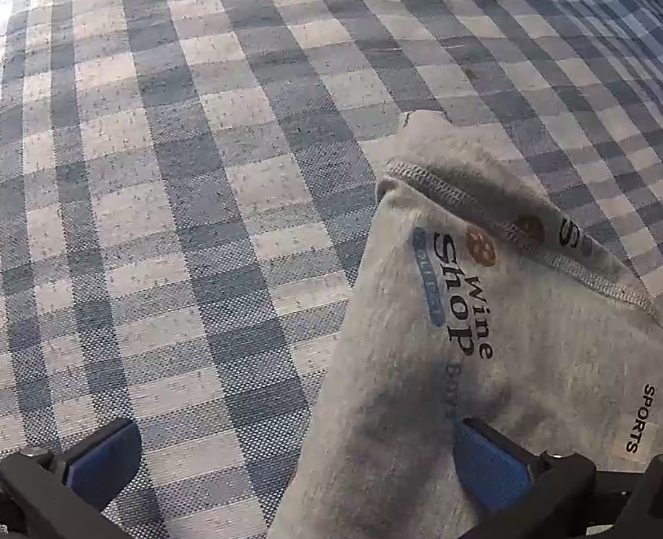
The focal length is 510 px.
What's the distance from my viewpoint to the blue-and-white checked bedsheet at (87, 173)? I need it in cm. 21.1 cm
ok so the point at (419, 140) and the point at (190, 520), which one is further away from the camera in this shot The point at (419, 140)
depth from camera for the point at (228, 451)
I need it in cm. 16.5 cm
